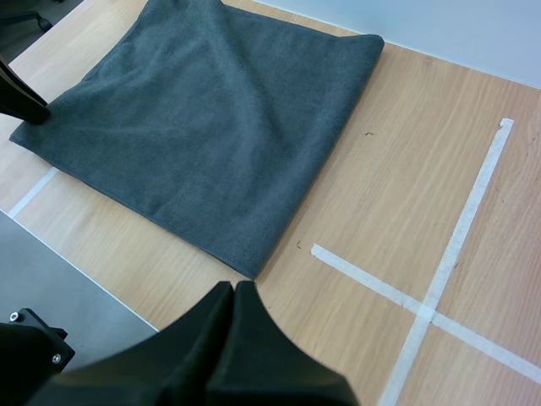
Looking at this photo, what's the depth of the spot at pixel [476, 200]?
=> around 0.330 metres
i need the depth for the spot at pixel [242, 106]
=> around 0.408 metres
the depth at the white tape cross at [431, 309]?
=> around 0.292 metres
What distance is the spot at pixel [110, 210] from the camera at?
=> around 0.372 metres
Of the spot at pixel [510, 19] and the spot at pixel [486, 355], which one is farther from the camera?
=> the spot at pixel [510, 19]
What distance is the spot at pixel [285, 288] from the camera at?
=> around 0.315 metres
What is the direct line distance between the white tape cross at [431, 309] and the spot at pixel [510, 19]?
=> around 0.311 metres
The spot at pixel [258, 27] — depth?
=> around 0.468 metres
